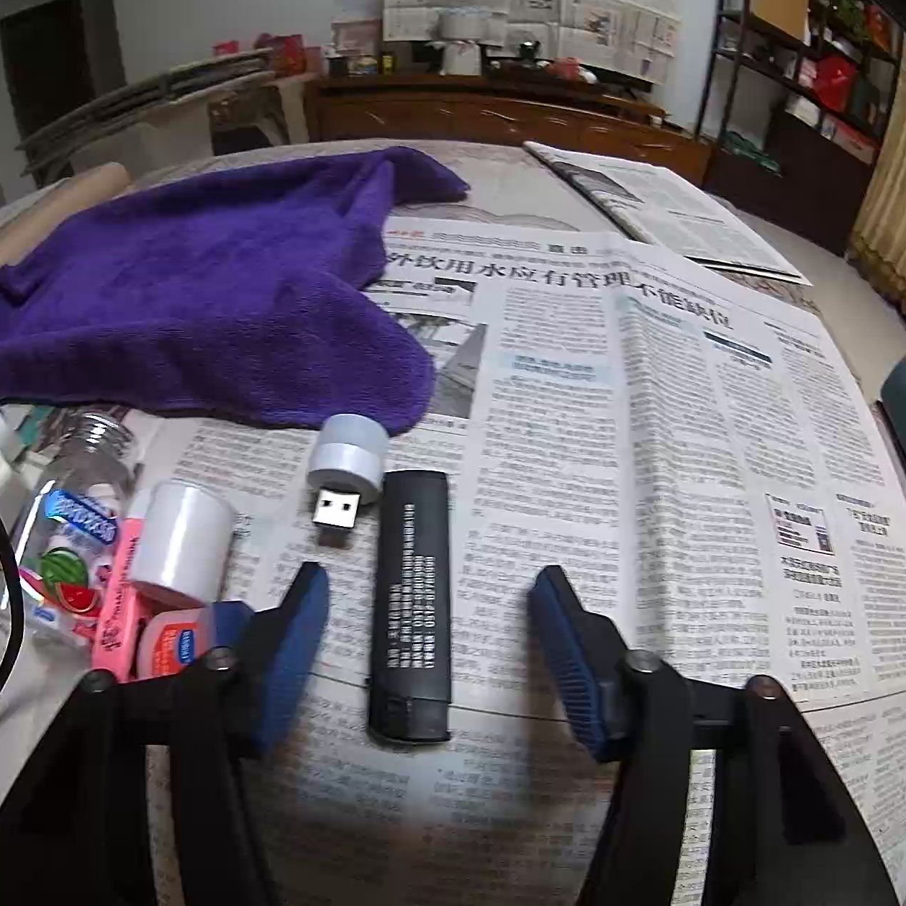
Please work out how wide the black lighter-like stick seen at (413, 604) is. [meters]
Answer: Best guess: 0.021 meters.
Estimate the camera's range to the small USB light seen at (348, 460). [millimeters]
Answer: About 125 millimeters from the camera.
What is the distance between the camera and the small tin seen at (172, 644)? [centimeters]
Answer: That's 9.4 centimeters.
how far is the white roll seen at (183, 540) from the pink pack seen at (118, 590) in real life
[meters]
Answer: 0.035 meters
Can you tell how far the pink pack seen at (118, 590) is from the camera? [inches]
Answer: Looks like 4.2 inches.
